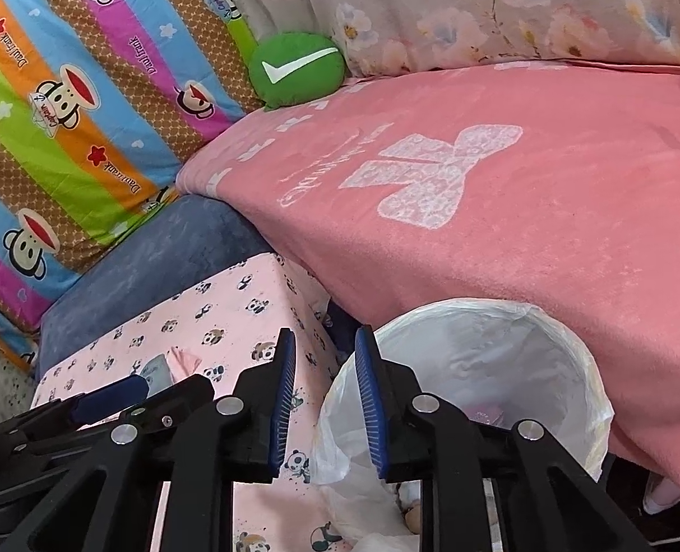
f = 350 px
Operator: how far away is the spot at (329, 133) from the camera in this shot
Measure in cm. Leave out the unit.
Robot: 75.6
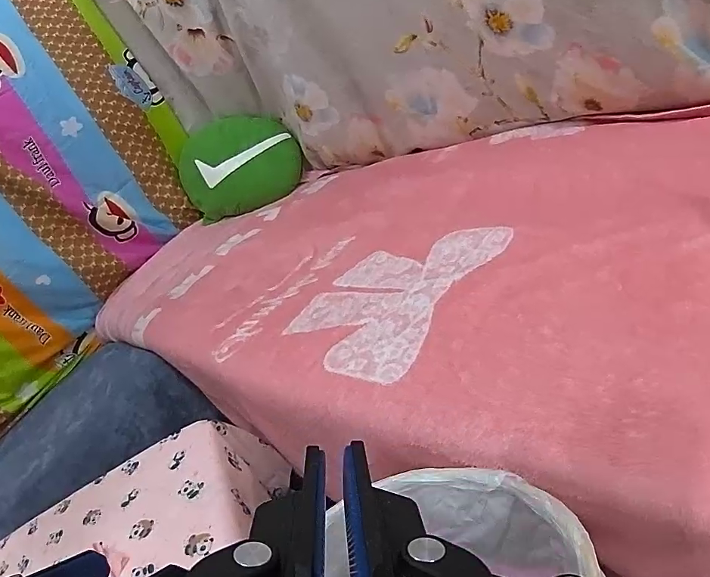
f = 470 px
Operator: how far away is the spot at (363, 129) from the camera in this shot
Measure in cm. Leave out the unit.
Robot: 111.6
